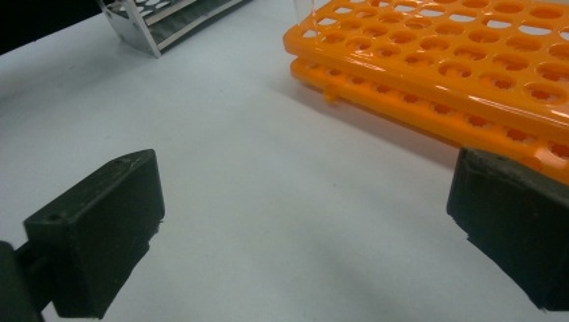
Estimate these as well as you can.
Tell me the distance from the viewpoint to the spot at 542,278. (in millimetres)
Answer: ~63 millimetres
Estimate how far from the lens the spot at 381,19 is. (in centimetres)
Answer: ~23.2 centimetres
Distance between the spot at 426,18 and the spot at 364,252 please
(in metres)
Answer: ~0.179 metres
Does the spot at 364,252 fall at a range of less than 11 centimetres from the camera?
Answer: no
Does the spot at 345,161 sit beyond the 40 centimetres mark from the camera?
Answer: no
